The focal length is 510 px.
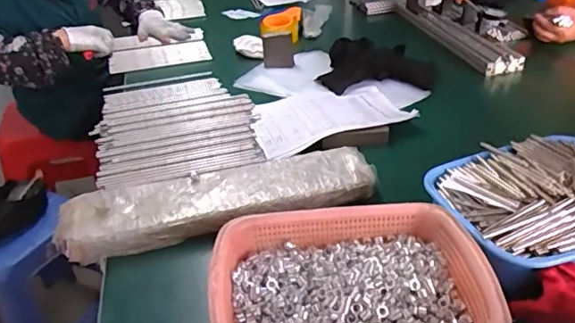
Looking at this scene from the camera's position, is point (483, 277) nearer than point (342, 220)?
Yes

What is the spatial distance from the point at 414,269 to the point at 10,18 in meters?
0.97

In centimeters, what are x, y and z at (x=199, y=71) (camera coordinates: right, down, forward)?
(-20.0, -20.5, 115.3)

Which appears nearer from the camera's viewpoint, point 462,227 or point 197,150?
point 462,227

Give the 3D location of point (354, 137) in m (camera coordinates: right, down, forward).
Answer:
(0.114, -0.041, 0.868)

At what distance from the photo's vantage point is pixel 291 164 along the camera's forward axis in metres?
0.78

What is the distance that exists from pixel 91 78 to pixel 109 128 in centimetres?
64.1

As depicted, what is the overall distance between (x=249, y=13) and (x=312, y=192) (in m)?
0.87

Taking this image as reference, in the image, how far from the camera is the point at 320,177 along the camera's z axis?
75.1cm

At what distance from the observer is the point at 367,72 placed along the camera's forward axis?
106.9 cm

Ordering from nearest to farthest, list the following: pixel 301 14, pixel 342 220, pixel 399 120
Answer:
pixel 342 220 → pixel 399 120 → pixel 301 14

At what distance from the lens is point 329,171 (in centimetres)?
76.1

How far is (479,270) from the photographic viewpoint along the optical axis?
54.8cm

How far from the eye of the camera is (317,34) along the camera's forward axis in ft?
4.30

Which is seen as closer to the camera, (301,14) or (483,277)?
(483,277)

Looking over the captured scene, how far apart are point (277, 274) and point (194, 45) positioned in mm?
878

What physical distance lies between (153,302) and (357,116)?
505 millimetres

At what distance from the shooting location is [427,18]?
135.1cm

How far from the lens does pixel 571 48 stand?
123.4 cm

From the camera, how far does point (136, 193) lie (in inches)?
28.34

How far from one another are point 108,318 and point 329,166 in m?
0.37

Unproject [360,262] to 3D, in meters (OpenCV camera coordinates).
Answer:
(0.082, 0.114, 0.571)

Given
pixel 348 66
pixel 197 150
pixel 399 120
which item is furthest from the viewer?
pixel 348 66
